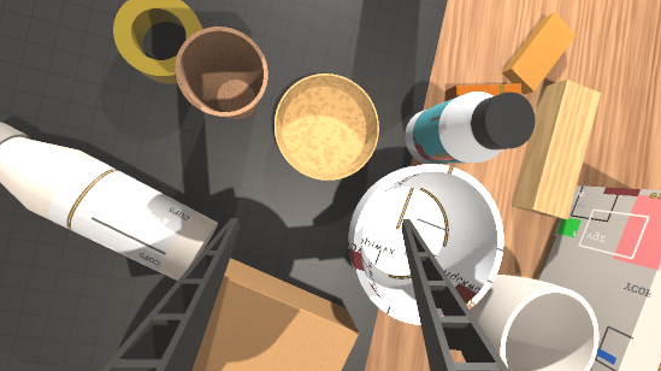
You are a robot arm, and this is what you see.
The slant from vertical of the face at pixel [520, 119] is 90°.
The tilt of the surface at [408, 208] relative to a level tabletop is 0°.
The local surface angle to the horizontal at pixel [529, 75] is 1°.
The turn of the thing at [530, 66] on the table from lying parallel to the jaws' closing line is 51°.
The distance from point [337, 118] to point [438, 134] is 7.7 centimeters.
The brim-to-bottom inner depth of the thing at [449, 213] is 4.7 centimeters.
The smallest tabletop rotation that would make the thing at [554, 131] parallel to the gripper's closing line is 75°.
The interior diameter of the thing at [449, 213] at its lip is 9.5 centimeters.
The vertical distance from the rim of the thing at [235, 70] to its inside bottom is 6.4 centimeters.
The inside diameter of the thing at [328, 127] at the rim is 7.3 centimeters.
